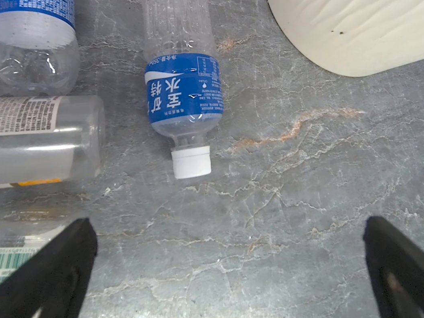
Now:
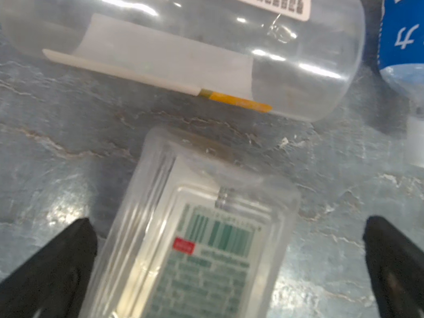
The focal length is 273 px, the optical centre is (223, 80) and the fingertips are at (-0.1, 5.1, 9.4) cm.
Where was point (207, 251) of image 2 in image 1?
[5, 271]
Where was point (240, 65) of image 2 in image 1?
[23, 165]
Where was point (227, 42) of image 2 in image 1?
[10, 157]
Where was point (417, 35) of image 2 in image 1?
[149, 107]
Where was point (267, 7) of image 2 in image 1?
[27, 132]
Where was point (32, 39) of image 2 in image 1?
out of view
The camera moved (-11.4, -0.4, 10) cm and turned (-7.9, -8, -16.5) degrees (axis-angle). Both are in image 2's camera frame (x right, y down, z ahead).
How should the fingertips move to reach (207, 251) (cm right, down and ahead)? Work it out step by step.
Match in image 1: (5, 271)
Lens distortion: small
Without the rotation = (5, 271) rotated by (7.9, 8, 16.5) degrees = (40, 153)
Disparity in x = 40 - 207 = -167 px
Pixels from centre = 40 - 223 = -183 px
Depth = (focal length * move right - pixels from centre * move ahead) / disparity = (273 * (-11.4) - (-183) * 10) / (-167) = (-3112.2 - (-1830)) / (-167) = -1282.2 / (-167) = 7.7 cm
Right of the camera ≈ -0.5 cm
Down from the camera ≈ 4.5 cm
Offset = (right, down, depth) - fingertips = (-0.5, 4.5, 7.7) - (-0.1, 5.1, 9.4) = (-0.4, -0.6, -1.7) cm
If I closed now, would that point be between the fingertips? maybe
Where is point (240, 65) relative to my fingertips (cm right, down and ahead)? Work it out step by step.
Match in image 1: (23, 165)
Lens distortion: small
Without the rotation = (23, 165) rotated by (7.9, 8, 16.5) degrees = (70, 72)
Disparity in x = 70 - 240 = -170 px
Pixels from centre = 70 - 223 = -153 px
Depth = (focal length * move right - pixels from centre * move ahead) / disparity = (273 * (-11.4) - (-153) * 10) / (-170) = (-3112.2 - (-1530)) / (-170) = -1582.2 / (-170) = 9.3 cm
Right of the camera = (x - centre x) * depth / focal length = (240 - 223) * 9.3 / 273 = 0.6 cm
Down from the camera = (y - centre y) * depth / focal length = (65 - 80) * 9.3 / 273 = -0.5 cm
Offset = (right, down, depth) - fingertips = (0.6, -0.5, 9.3) - (-0.1, 5.1, 9.4) = (0.7, -5.6, -0.1) cm
If I closed now, would that point be between the fingertips? no
